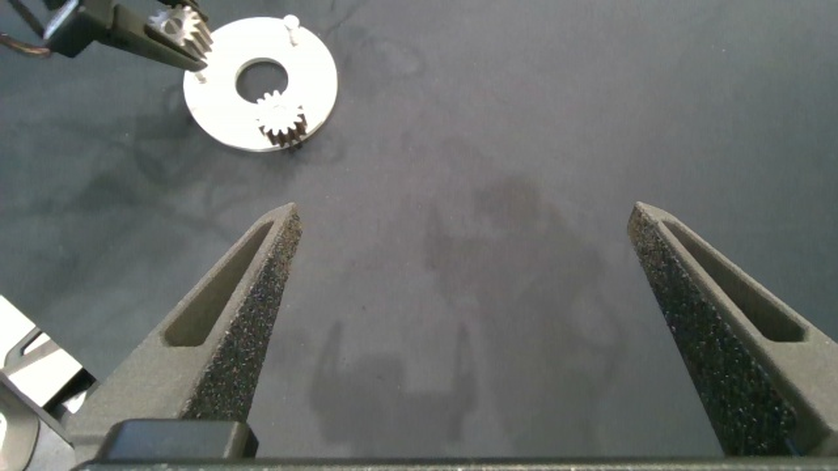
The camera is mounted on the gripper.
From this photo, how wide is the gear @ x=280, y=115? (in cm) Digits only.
3.8
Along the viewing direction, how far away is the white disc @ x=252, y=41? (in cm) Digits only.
40.3
